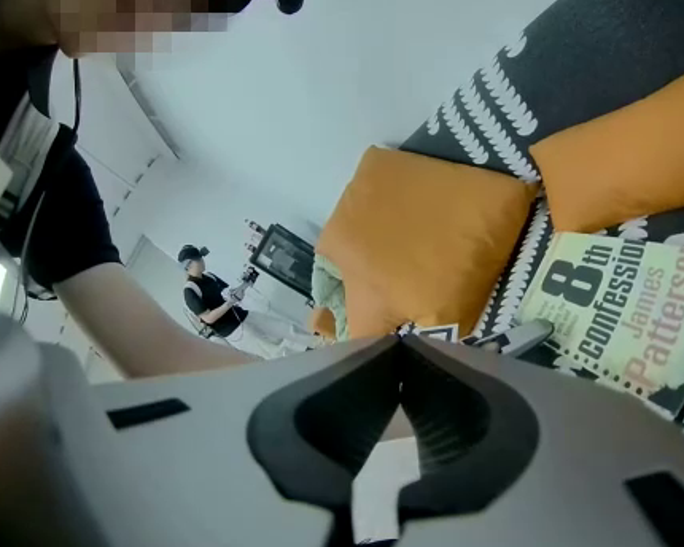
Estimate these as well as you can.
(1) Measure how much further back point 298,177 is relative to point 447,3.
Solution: 1.14 m
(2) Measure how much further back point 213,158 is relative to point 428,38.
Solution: 1.71 m
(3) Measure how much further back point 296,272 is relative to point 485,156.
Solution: 1.70 m
